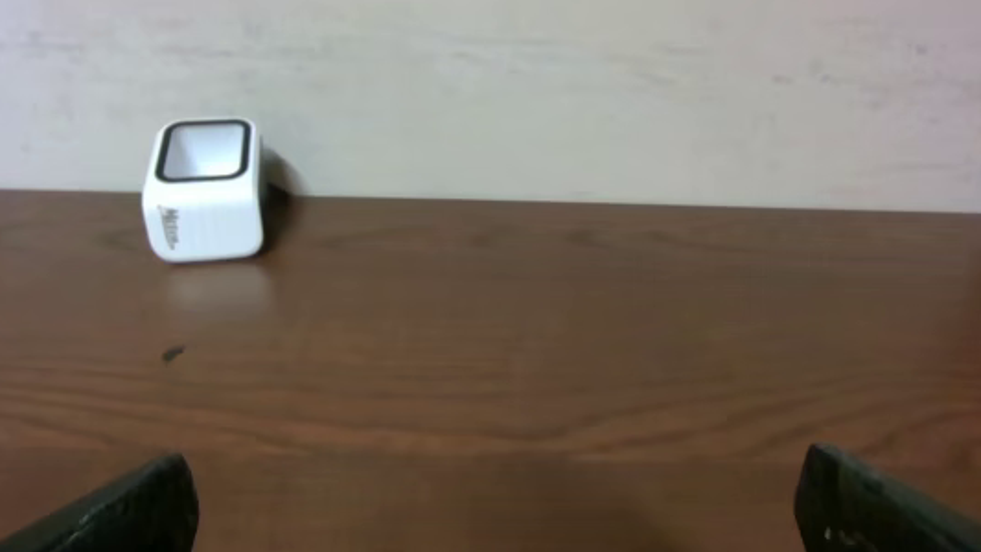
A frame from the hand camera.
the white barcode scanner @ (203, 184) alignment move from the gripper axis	Left by 22.6 centimeters / down by 5.2 centimeters.
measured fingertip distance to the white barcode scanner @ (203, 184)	45.0 centimeters.
